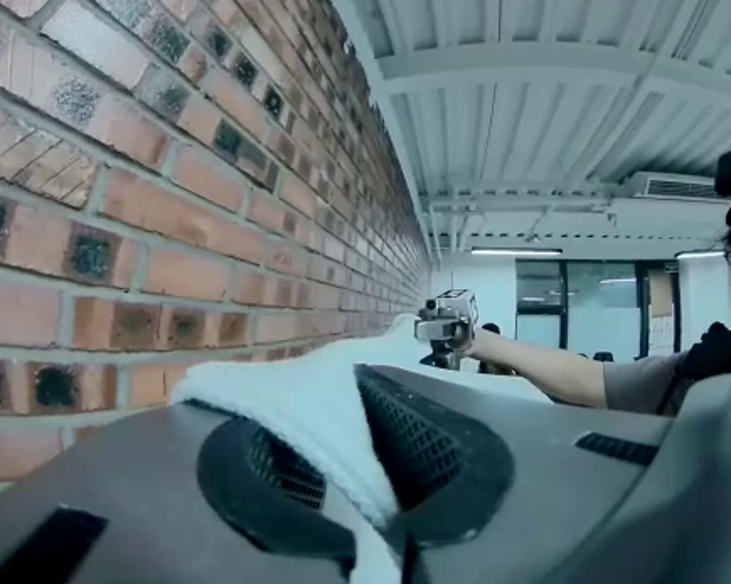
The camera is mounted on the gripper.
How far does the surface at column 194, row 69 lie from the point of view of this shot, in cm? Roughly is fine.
Maybe 19 cm.

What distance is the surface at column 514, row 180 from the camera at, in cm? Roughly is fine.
That's 213 cm.

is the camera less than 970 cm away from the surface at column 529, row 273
Yes.

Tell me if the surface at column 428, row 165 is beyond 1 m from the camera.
Yes.

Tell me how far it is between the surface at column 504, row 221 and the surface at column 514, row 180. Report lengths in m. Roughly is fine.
0.96 m or so.

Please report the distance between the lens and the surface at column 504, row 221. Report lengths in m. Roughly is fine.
Roughly 3.01 m from the viewpoint.

